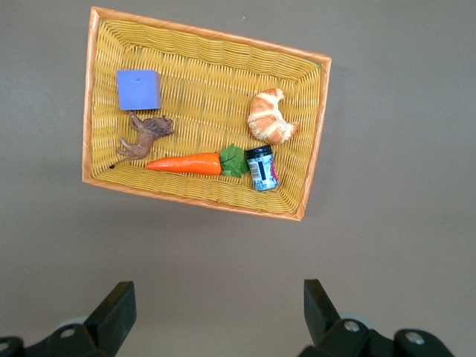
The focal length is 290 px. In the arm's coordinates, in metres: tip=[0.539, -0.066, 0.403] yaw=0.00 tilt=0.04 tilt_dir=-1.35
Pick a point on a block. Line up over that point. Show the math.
Block: pixel (137, 85)
Where the gripper would land: (230, 179)
Gap right in the picture ≈ -0.147 m
Gap up in the picture ≈ 0.166 m
Picture right, in the arm's axes = (cos(yaw), sin(yaw)) = (cos(0.00), sin(0.00)) = (1.000, 0.000)
Picture up, in the arm's axes = (-sin(yaw), cos(yaw)) = (0.000, 1.000)
Move = gap right × picture right + gap up × picture up = -0.147 × (1.000, 0.000) + 0.166 × (0.000, 1.000) = (-0.147, 0.166) m
Target = tip + move = (0.539, -0.066) + (-0.147, 0.166) = (0.392, 0.100) m
Length of the move = √((-0.147)² + 0.166²) = 0.222 m
Lined up to begin with (within 0.02 m)? 0.222 ≥ 0.02, so no
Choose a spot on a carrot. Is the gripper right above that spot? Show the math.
Carrot: pixel (202, 163)
Where the gripper would land: (230, 179)
Gap right in the picture ≈ -0.049 m
Gap up in the picture ≈ 0.033 m
Picture right, in the arm's axes = (cos(yaw), sin(yaw)) = (cos(0.00), sin(0.00)) = (1.000, 0.000)
Picture up, in the arm's axes = (-sin(yaw), cos(yaw)) = (0.000, 1.000)
Move = gap right × picture right + gap up × picture up = -0.049 × (1.000, 0.000) + 0.033 × (0.000, 1.000) = (-0.049, 0.033) m
Target = tip + move = (0.539, -0.066) + (-0.049, 0.033) = (0.490, -0.033) m
Length of the move = √((-0.049)² + 0.033²) = 0.059 m
Lined up (within 0.02 m)? 0.059 ≥ 0.02, so no
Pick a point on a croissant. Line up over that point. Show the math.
Croissant: pixel (268, 126)
Where the gripper would land: (230, 179)
Gap right in the picture ≈ 0.068 m
Gap up in the picture ≈ 0.098 m
Picture right, in the arm's axes = (cos(yaw), sin(yaw)) = (cos(0.00), sin(0.00)) = (1.000, 0.000)
Picture up, in the arm's axes = (-sin(yaw), cos(yaw)) = (0.000, 1.000)
Move = gap right × picture right + gap up × picture up = 0.068 × (1.000, 0.000) + 0.098 × (0.000, 1.000) = (0.068, 0.098) m
Target = tip + move = (0.539, -0.066) + (0.068, 0.098) = (0.607, 0.032) m
Length of the move = √(0.068² + 0.098²) = 0.119 m
Lined up to begin with (within 0.02 m)? 0.119 ≥ 0.02, so no
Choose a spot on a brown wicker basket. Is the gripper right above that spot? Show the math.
Brown wicker basket: pixel (212, 71)
Where the gripper would land: (230, 179)
Gap right in the picture ≈ -0.031 m
Gap up in the picture ≈ 0.200 m
Picture right, in the arm's axes = (cos(yaw), sin(yaw)) = (cos(0.00), sin(0.00)) = (1.000, 0.000)
Picture up, in the arm's axes = (-sin(yaw), cos(yaw)) = (0.000, 1.000)
Move = gap right × picture right + gap up × picture up = -0.031 × (1.000, 0.000) + 0.200 × (0.000, 1.000) = (-0.031, 0.200) m
Target = tip + move = (0.539, -0.066) + (-0.031, 0.200) = (0.508, 0.134) m
Length of the move = √((-0.031)² + 0.200²) = 0.202 m
Lined up (within 0.02 m)? 0.202 ≥ 0.02, so no
